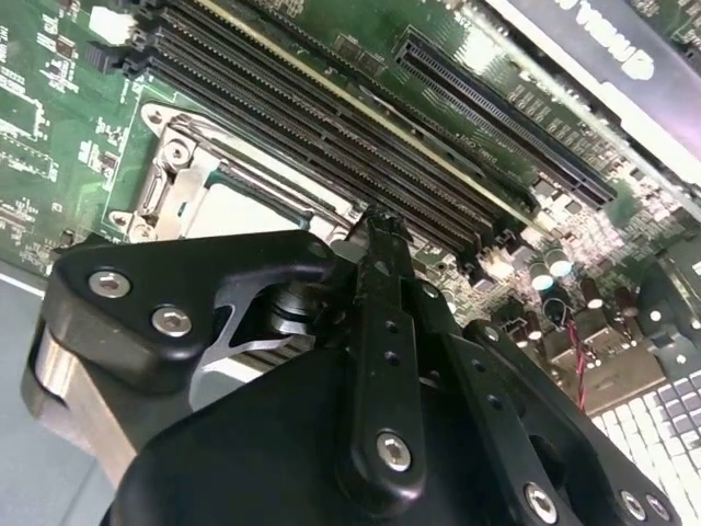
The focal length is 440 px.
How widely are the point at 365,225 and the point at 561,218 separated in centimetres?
7.8

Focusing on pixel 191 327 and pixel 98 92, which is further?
pixel 98 92

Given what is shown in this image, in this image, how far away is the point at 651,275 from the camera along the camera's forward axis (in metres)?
0.18

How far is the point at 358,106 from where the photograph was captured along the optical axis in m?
0.14

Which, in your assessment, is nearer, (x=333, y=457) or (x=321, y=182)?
(x=333, y=457)

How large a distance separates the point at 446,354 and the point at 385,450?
36mm

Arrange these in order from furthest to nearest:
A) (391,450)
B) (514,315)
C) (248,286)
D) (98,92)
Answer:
(514,315) > (98,92) > (248,286) > (391,450)

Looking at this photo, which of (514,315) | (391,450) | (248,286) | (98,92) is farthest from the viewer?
(514,315)

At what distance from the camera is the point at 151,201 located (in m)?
0.17

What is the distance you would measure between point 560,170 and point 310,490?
0.422 ft

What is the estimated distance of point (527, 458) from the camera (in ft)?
0.23

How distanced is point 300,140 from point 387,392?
10.5 centimetres

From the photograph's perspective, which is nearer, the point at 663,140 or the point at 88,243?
the point at 663,140

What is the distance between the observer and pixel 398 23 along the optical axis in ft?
0.42

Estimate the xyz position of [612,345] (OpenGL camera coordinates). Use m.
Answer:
(0.114, -0.037, -0.186)

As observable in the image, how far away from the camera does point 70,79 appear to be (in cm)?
14.7

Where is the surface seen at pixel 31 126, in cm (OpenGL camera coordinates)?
(-11.9, 5.0, -16.1)

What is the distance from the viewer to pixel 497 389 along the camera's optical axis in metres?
0.09

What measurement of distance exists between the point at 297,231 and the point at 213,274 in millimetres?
34

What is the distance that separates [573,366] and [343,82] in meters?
0.16

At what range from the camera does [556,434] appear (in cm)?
9.2

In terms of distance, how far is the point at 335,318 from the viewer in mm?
109

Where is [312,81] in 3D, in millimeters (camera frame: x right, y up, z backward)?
(-11, 57, -138)
